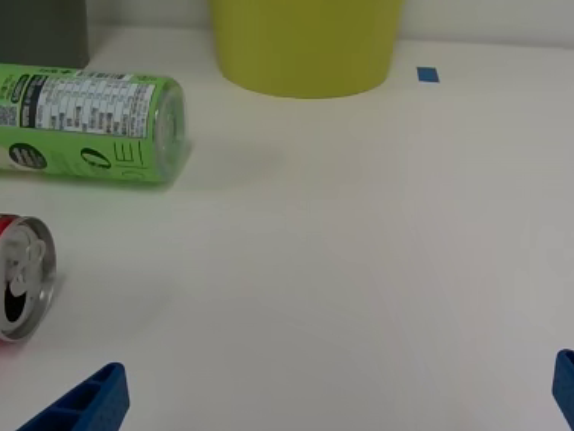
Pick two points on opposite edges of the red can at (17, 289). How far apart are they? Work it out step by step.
Actual size ~ 5.4 cm
Endpoints: (17, 217), (17, 341)
Apparent size = 341 - 217 = 124 px
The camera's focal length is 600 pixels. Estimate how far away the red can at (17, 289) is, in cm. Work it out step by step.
Depth = focal length * actual size / apparent size = 600 * 5.4 / 124 = 26.1 cm
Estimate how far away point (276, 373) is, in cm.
24.9
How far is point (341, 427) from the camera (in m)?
0.23
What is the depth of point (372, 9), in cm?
47.2
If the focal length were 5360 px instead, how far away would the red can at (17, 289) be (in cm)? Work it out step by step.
Depth = focal length * actual size / apparent size = 5360 * 5.4 / 124 = 233.4 cm
